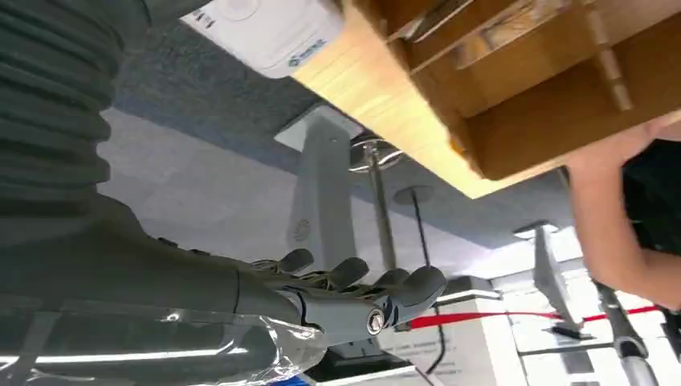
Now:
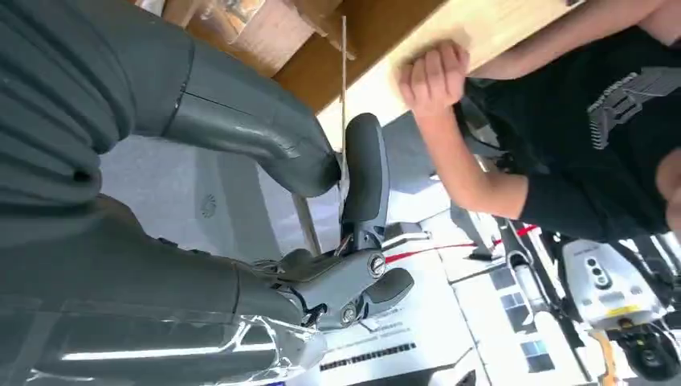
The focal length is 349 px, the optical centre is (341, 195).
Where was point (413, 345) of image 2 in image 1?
out of view
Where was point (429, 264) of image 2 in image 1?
[497, 328]
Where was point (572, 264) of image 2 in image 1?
out of view
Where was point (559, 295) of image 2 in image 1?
out of view
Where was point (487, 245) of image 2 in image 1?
[574, 321]
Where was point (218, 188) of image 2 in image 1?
[313, 212]
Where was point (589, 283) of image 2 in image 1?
out of view
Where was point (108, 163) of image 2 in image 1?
[213, 174]
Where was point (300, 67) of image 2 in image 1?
[532, 102]
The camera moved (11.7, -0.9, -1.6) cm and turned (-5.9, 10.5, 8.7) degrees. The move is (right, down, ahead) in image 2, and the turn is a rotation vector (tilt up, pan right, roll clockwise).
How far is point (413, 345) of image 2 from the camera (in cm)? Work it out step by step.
In image 1: out of view, so can't triangulate
Estimated depth ≈ 460.7 cm
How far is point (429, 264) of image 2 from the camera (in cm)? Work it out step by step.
In image 1: (497, 328)
Lens distortion: small
Corrected for the turn = (497, 328) rotated by (5.9, -10.5, -8.7) degrees = (436, 263)
Shift in x = 436 - 429 = 7 px, too small to triangulate
Estimated depth ≈ 497.7 cm
